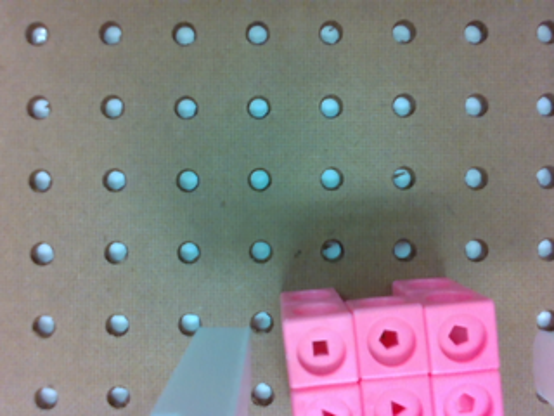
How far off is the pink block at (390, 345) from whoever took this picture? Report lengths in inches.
6.0 in
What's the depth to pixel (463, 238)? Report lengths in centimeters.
18.7 cm
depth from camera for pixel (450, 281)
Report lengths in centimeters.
18.0 cm
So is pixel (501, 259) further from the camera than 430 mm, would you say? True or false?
false
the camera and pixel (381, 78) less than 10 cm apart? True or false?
false
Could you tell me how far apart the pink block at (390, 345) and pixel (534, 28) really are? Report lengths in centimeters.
12.1 cm
